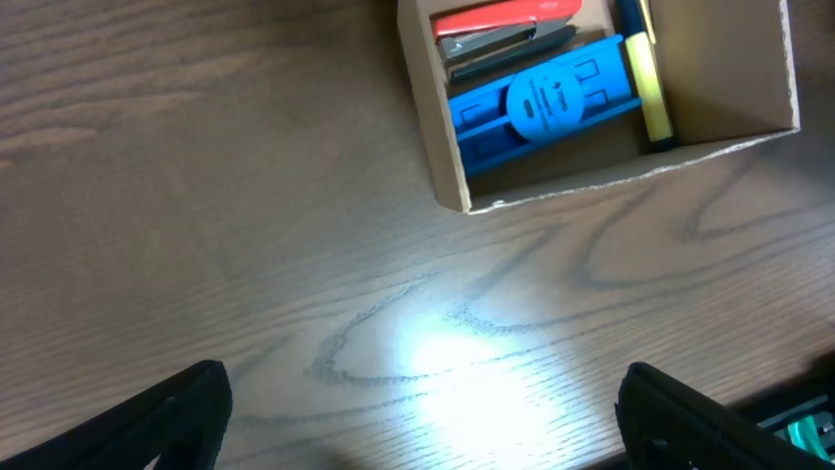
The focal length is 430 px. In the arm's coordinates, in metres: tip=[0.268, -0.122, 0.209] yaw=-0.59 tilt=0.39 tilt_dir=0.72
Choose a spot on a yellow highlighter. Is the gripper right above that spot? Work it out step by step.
Yellow highlighter: at (639, 50)
Spot straight below the gripper: (387, 258)
Gap right in the picture ≈ 0.174 m
Gap up in the picture ≈ 0.149 m
Picture right, in the arm's axes = (cos(yaw), sin(yaw)) = (cos(-0.59), sin(-0.59)) = (0.831, -0.556)
Picture up, in the arm's axes = (-sin(yaw), cos(yaw)) = (0.556, 0.831)
Move = gap right × picture right + gap up × picture up = 0.174 × (0.831, -0.556) + 0.149 × (0.556, 0.831) = (0.227, 0.027) m
Target = tip + move = (0.268, -0.122) + (0.227, 0.027) = (0.495, -0.095) m
Distance to move = √(0.227² + 0.027²) = 0.229 m
Lined up (within 0.02 m)? 0.229 ≥ 0.02, so no
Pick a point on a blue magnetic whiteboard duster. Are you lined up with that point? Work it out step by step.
Blue magnetic whiteboard duster: at (564, 95)
Spot straight below the gripper: (387, 258)
Gap right in the picture ≈ 0.116 m
Gap up in the picture ≈ 0.113 m
Picture right, in the arm's axes = (cos(yaw), sin(yaw)) = (cos(-0.59), sin(-0.59)) = (0.831, -0.556)
Picture up, in the arm's axes = (-sin(yaw), cos(yaw)) = (0.556, 0.831)
Move = gap right × picture right + gap up × picture up = 0.116 × (0.831, -0.556) + 0.113 × (0.556, 0.831) = (0.159, 0.029) m
Target = tip + move = (0.268, -0.122) + (0.159, 0.029) = (0.427, -0.093) m
Distance to move = √(0.159² + 0.029²) = 0.162 m
Lined up (within 0.02 m)? 0.162 ≥ 0.02, so no
